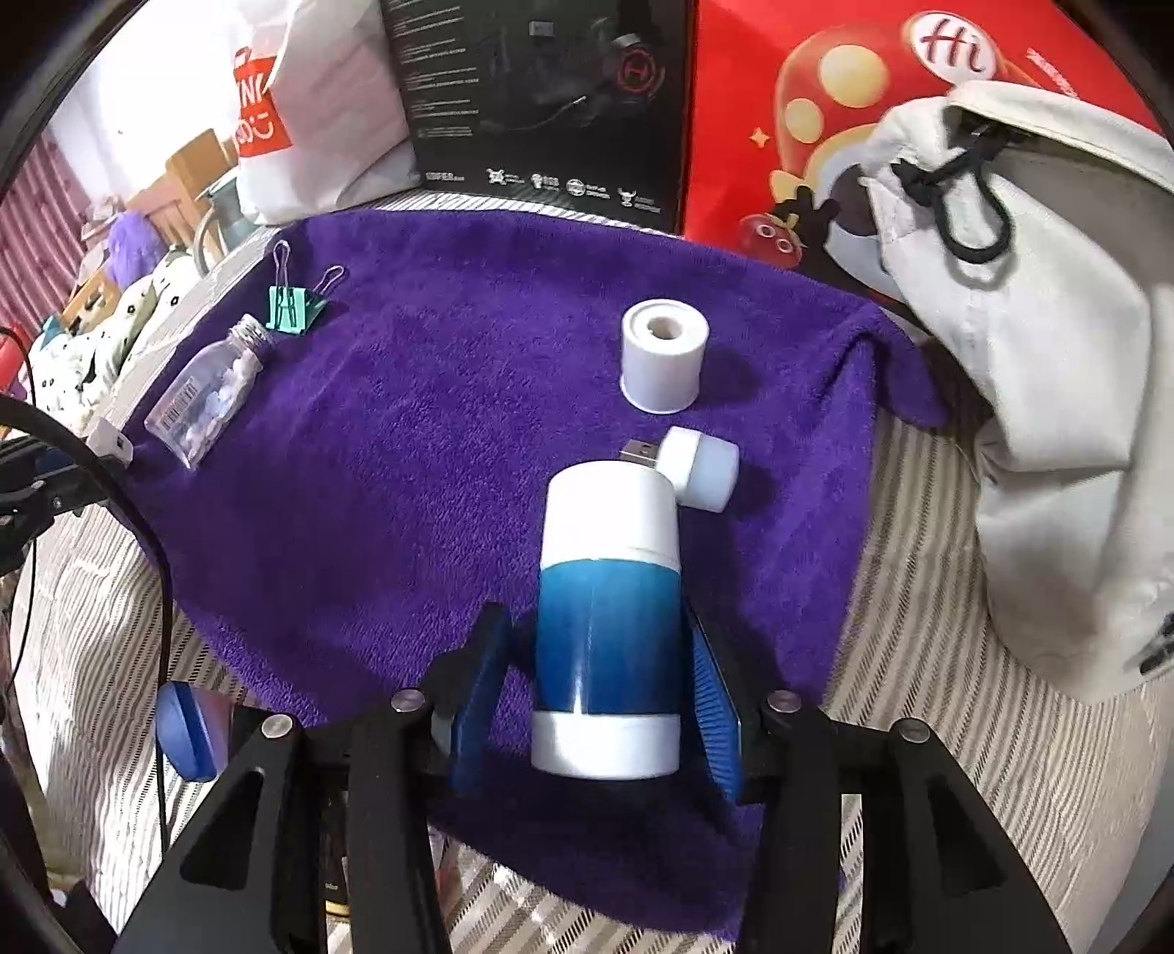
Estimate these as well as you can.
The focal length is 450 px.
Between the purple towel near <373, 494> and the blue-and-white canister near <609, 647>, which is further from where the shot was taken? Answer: The purple towel
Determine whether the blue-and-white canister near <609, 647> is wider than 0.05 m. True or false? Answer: False
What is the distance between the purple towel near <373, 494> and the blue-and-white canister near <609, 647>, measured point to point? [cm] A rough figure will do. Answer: 11 cm
